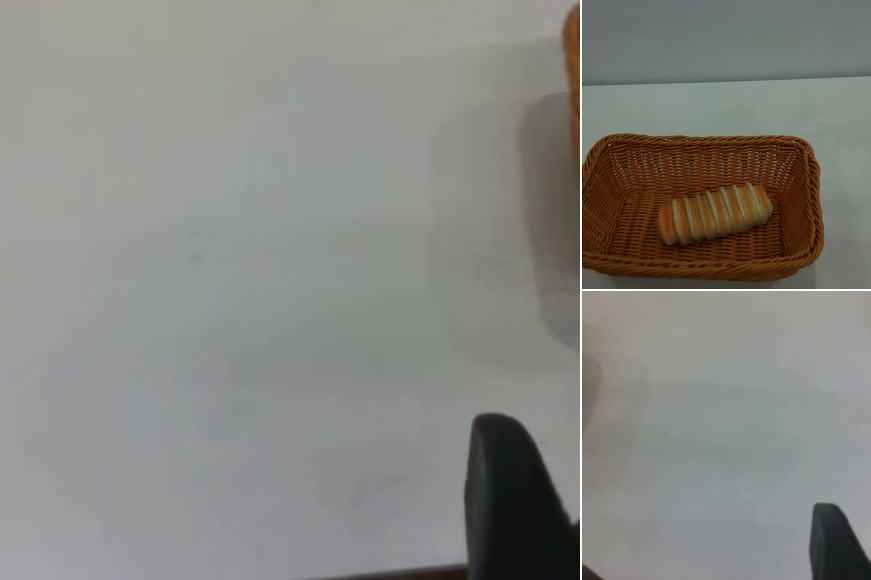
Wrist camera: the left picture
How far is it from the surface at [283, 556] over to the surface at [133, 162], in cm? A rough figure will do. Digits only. 29
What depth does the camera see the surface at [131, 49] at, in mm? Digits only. 591
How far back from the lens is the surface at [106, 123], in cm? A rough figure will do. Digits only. 56
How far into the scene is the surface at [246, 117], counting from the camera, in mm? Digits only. 550
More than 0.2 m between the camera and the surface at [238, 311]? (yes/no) Yes.
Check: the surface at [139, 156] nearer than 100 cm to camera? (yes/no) Yes.
